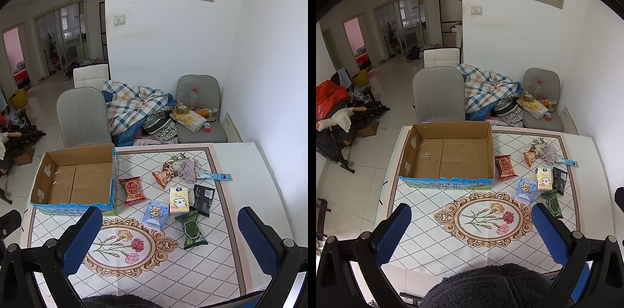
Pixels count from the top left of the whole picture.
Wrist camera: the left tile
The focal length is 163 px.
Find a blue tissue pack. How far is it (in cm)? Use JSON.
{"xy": [154, 215], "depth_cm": 51.1}
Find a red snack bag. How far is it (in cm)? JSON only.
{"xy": [132, 190], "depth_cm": 56.0}
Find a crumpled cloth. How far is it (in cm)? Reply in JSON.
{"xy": [188, 171], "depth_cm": 62.3}
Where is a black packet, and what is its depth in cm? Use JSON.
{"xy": [204, 197], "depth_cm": 57.0}
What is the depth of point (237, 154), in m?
0.733
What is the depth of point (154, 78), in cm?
118.8
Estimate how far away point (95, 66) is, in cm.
117.7
